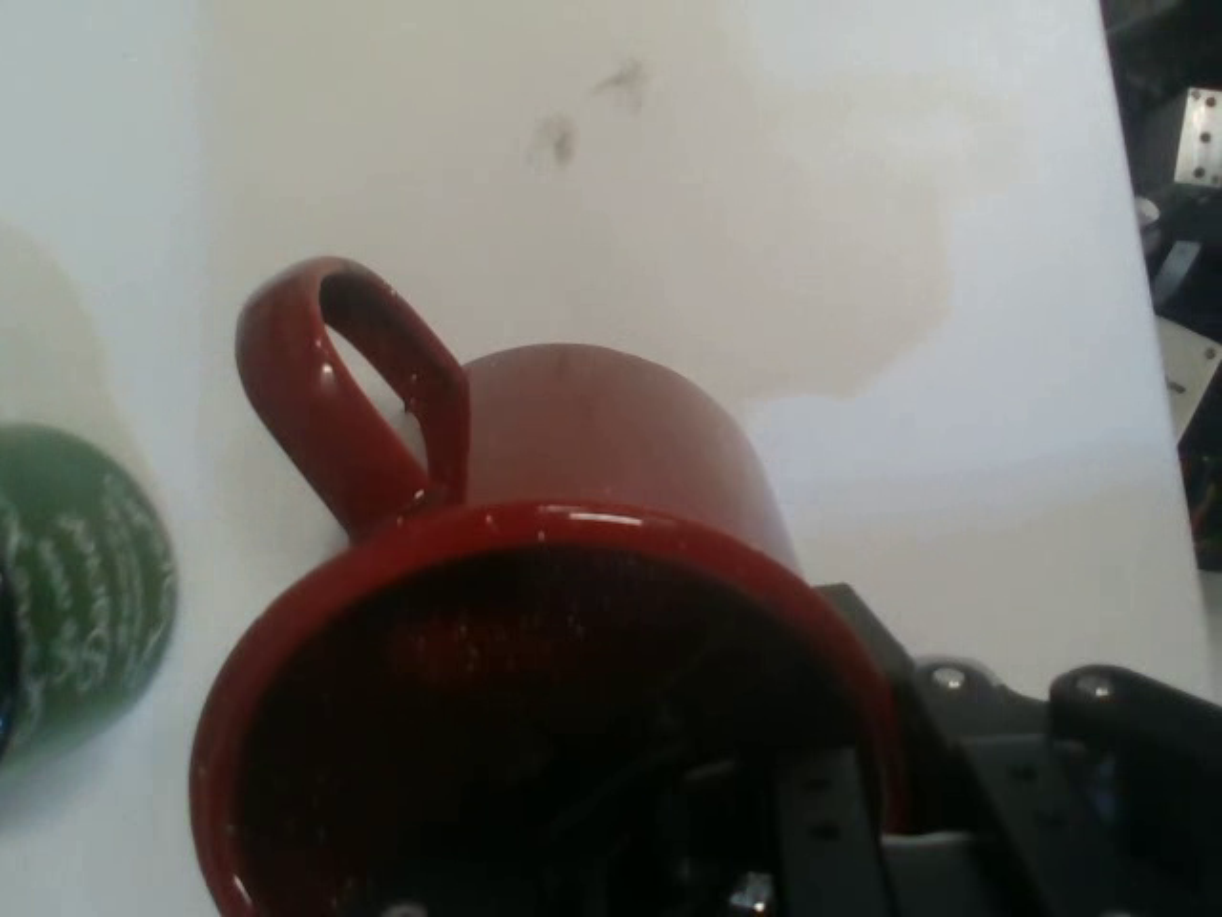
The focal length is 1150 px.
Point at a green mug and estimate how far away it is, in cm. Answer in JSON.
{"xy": [79, 575], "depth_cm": 24.2}
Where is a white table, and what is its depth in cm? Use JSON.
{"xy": [860, 228], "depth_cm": 27.1}
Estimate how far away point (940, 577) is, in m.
0.274
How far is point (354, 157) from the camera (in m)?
0.280
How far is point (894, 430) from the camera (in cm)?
27.3
